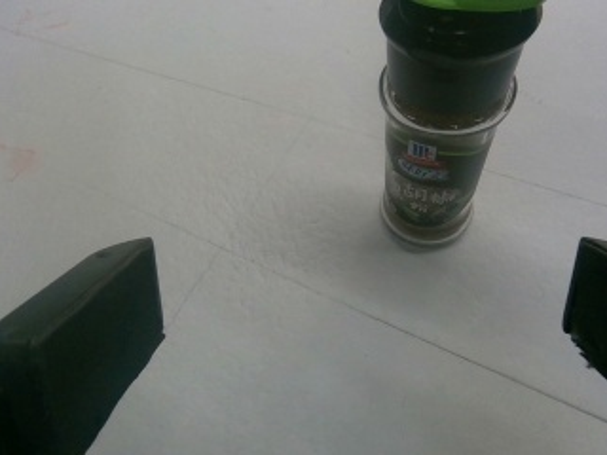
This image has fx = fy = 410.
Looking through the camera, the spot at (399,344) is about seven inches away.
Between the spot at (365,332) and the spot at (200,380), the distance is three inches.
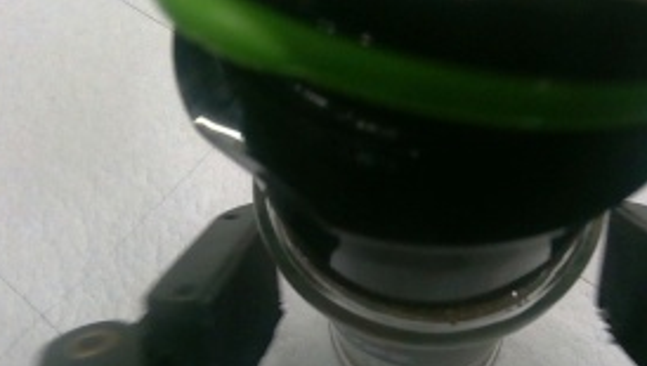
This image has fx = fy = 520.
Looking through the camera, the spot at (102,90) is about seven inches away.
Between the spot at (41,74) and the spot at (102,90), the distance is one inch.
